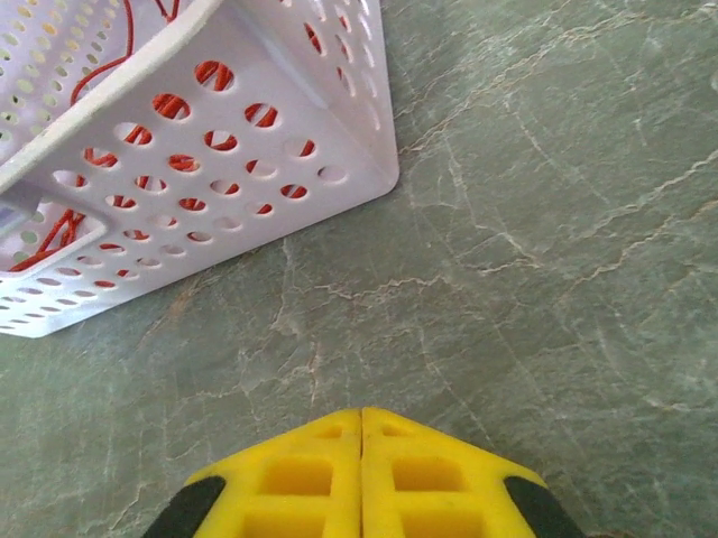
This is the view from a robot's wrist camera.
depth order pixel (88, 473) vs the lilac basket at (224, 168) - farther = pixel (88, 473)
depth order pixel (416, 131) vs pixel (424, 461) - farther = pixel (416, 131)
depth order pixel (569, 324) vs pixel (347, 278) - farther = pixel (347, 278)
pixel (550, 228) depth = 11.5cm
